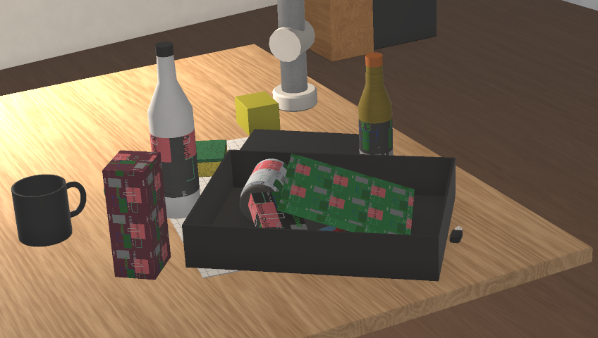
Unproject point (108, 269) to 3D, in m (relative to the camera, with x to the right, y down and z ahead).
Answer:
(-0.302, 0.160, 2.010)

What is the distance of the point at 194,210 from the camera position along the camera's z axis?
2023mm

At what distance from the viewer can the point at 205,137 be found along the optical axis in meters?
2.495

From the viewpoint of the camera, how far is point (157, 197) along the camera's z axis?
1.960m

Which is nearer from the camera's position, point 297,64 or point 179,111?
point 179,111

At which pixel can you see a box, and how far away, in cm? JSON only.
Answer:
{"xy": [257, 112], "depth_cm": 247.9}

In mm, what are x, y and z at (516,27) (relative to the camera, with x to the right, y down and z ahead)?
(970, -631, 5633)

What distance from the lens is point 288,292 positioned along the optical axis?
191.5 cm

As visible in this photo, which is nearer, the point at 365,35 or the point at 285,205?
the point at 285,205

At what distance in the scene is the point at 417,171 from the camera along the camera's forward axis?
2178 millimetres

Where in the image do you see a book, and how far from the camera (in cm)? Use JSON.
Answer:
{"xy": [345, 198], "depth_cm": 205.3}

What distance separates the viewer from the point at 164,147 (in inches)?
83.03

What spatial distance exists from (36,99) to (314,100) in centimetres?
61.5

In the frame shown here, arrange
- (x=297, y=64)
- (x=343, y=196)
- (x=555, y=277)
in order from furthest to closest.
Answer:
(x=555, y=277) → (x=297, y=64) → (x=343, y=196)

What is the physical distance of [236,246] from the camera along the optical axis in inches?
77.38

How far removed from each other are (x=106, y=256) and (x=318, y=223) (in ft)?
1.161

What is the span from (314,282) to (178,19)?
13.284ft

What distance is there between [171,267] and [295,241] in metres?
0.213

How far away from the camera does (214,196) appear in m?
2.138
